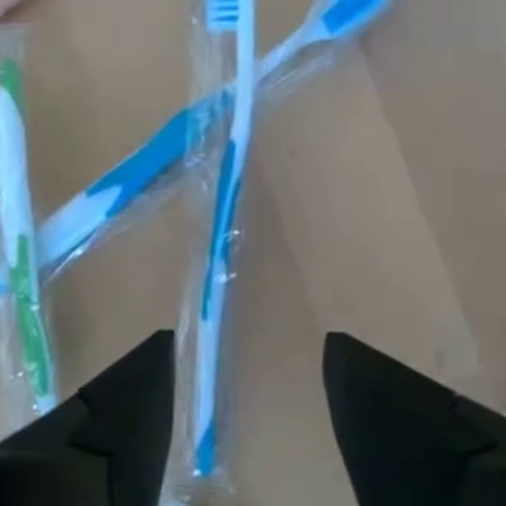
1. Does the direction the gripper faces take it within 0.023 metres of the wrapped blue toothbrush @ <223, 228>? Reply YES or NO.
YES
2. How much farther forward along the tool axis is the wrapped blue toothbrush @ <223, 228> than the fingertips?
Roughly 7 centimetres
